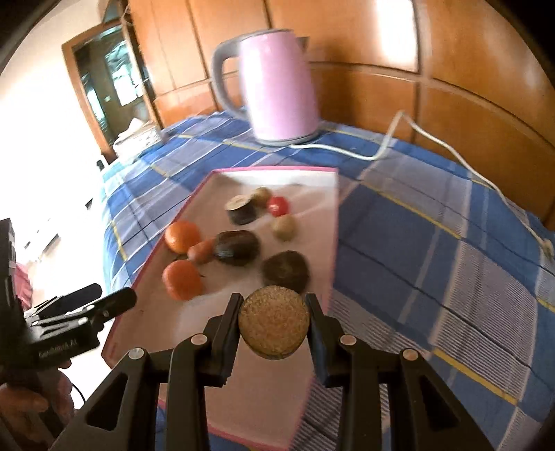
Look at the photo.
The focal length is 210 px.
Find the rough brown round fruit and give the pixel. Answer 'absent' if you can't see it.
(273, 322)
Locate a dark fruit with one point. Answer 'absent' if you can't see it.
(286, 271)
